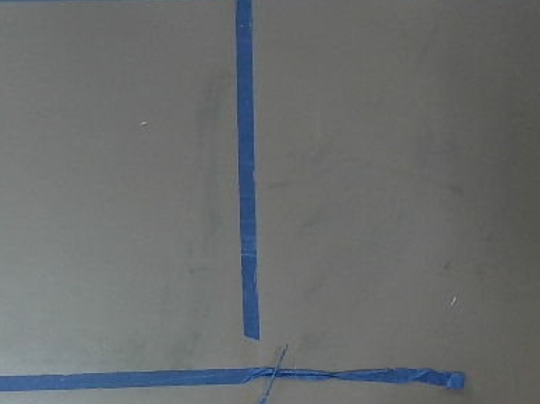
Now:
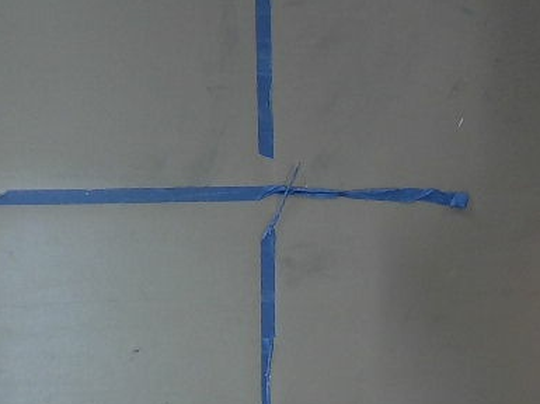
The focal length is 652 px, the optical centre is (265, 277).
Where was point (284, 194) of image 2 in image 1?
[271, 376]
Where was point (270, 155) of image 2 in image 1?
[255, 336]
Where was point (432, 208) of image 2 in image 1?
[428, 388]
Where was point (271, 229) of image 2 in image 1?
out of view
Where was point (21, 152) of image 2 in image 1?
out of view
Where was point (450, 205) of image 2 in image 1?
[447, 386]
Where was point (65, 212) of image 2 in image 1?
[38, 399]
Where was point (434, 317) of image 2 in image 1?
out of view
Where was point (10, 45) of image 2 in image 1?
out of view
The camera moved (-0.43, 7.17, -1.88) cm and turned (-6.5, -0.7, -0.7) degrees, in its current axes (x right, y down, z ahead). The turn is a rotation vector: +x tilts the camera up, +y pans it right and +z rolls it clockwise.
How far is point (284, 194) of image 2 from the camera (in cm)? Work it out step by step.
In image 1: (271, 376)
Lens distortion: small
Corrected for the turn = (271, 376) rotated by (6.5, 0.7, 0.7) degrees = (278, 301)
Disparity in y = 301 - 194 = 107 px
Pixels from centre = 301 - 277 = 24 px
Depth = (focal length × move down - pixels from centre × move ahead) / disparity = (652 × 7.17 - 24 × (-1.88)) / 107 = (4674.84 - (-45.12)) / 107 = 4719.96 / 107 = 44.1 cm
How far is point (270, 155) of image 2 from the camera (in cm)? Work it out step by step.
In image 1: (255, 336)
Lens distortion: small
Corrected for the turn = (255, 336) rotated by (6.5, 0.7, 0.7) degrees = (263, 262)
Disparity in y = 262 - 155 = 107 px
Pixels from centre = 262 - 277 = -15 px
Depth = (focal length × move down - pixels from centre × move ahead) / disparity = (652 × 7.17 - (-15) × (-1.88)) / 107 = (4674.84 - 28.2) / 107 = 4646.64 / 107 = 43.4 cm
